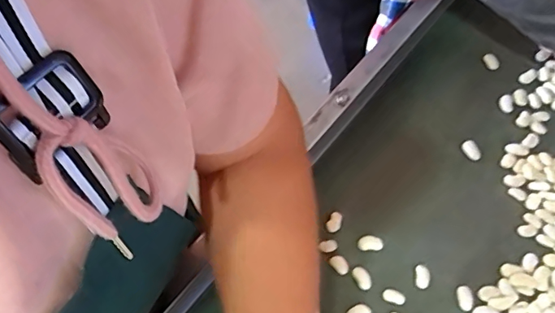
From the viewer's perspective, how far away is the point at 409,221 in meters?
0.492

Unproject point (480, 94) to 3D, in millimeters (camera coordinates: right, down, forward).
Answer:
(231, -71, 572)

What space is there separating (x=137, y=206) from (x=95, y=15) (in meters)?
0.080

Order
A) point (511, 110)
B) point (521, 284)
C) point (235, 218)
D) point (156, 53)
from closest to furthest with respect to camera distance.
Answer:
point (156, 53) < point (235, 218) < point (521, 284) < point (511, 110)

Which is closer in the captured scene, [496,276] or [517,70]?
[496,276]

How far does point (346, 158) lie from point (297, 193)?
0.216 m

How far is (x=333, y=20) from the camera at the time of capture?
0.688 meters

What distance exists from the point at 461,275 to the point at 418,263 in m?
0.039

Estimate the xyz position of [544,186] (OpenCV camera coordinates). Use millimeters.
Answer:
(269, 30, 512)

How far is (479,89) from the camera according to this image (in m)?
0.575

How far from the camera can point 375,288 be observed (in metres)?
0.455

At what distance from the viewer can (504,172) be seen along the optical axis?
0.524 meters

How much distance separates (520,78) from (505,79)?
17mm

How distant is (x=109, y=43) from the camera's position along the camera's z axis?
195mm

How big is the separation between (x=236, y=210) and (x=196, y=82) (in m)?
0.116

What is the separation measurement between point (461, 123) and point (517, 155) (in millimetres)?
64

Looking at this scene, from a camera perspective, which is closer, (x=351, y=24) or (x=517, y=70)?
(x=517, y=70)

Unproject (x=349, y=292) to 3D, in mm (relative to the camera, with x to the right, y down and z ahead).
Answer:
(65, 124, 454)

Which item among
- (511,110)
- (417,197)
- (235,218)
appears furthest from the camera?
(511,110)

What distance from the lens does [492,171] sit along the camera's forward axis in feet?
1.729

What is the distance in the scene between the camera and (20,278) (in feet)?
0.597

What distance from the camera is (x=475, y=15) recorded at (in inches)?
24.52

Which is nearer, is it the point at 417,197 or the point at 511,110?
the point at 417,197
